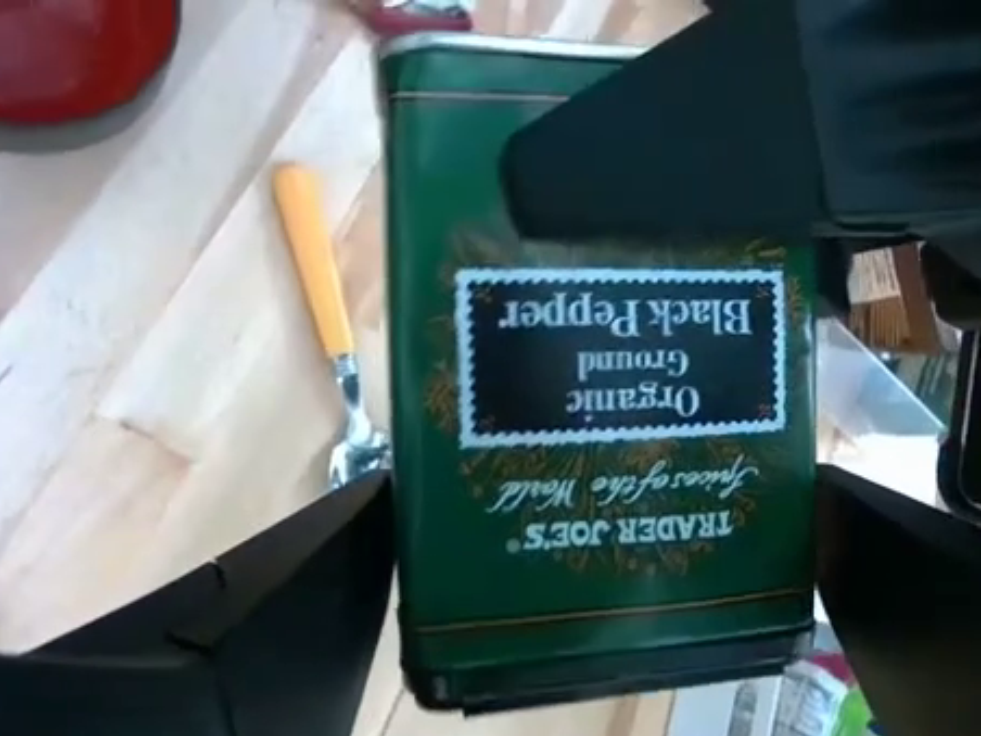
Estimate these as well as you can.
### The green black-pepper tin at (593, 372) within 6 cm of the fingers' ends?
Yes.

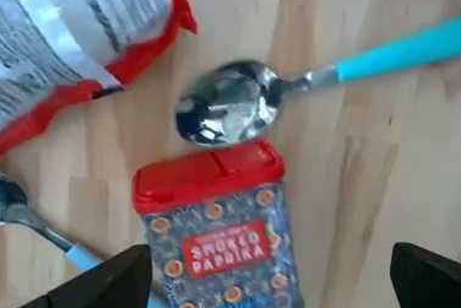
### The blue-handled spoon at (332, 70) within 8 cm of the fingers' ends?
No.

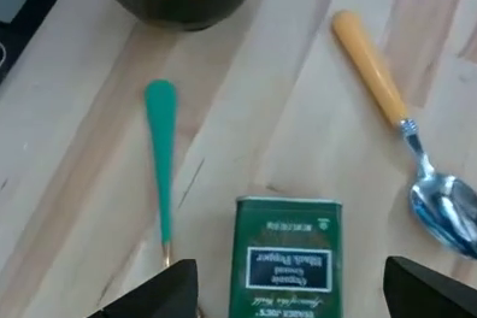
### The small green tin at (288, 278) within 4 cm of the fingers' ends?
No.

